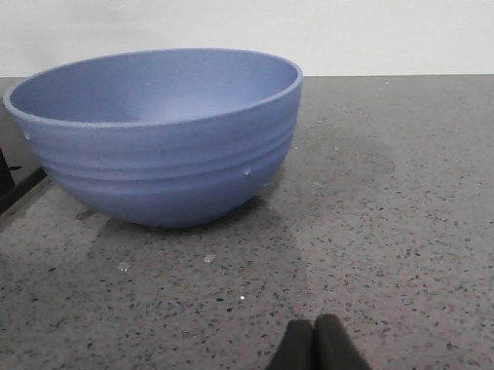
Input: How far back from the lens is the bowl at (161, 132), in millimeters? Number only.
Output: 195
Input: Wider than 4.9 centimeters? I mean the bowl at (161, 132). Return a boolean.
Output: True
